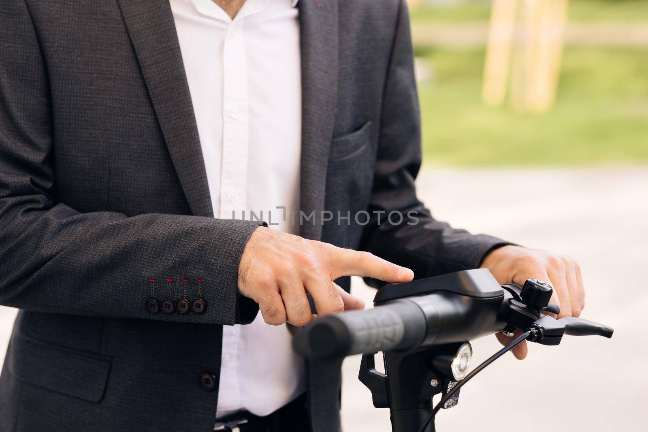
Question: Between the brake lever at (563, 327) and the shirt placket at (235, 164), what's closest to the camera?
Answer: brake lever

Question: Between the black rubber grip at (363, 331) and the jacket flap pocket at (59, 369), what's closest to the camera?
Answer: black rubber grip

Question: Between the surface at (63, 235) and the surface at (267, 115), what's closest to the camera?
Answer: surface at (63, 235)

